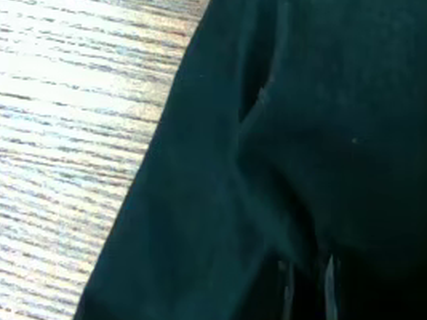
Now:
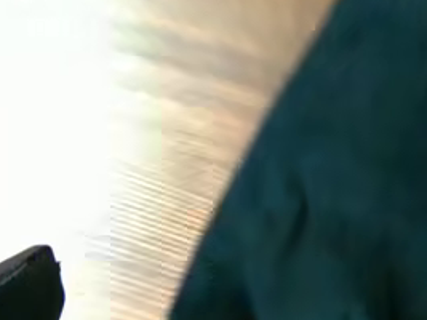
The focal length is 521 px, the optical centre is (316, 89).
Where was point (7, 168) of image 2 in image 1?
out of view
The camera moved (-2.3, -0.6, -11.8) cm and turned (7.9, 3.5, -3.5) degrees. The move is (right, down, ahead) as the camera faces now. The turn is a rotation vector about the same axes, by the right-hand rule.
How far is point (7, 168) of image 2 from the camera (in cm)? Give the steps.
Same point in image 1: out of view, so can't triangulate
Depth by eye ≈ 19.9 cm
